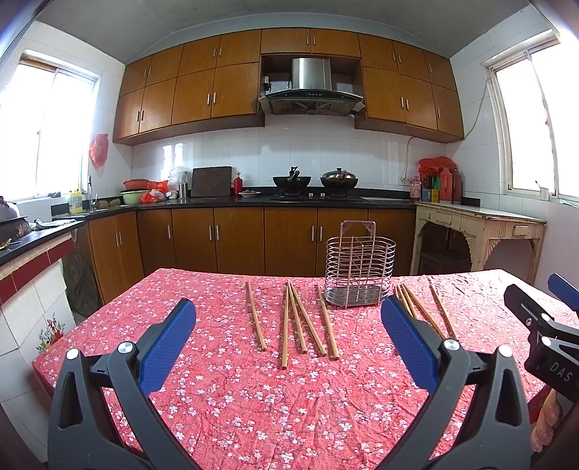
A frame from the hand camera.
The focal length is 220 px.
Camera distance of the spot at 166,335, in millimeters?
79mm from the camera.
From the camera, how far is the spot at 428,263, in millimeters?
Roughly 1298mm.
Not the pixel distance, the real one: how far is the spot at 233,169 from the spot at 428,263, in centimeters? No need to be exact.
Roughly 186cm.
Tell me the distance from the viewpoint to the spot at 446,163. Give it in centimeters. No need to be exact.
It's roughly 176cm from the lens.
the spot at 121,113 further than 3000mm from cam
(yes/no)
No
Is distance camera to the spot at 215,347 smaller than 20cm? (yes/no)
No
